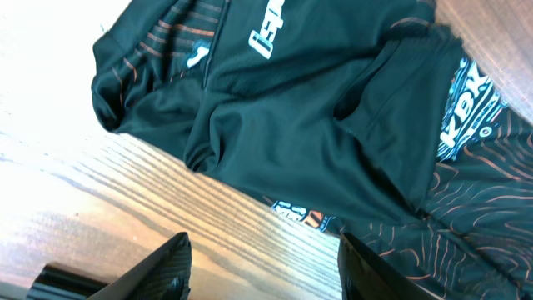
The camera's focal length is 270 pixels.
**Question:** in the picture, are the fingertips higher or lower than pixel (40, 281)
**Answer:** higher

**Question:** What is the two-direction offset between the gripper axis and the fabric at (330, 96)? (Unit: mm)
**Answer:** right by 43 millimeters, then up by 25 millimeters

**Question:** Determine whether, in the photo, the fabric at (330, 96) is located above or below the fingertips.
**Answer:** above

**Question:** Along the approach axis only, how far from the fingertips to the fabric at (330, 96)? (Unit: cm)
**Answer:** 10.7 centimeters

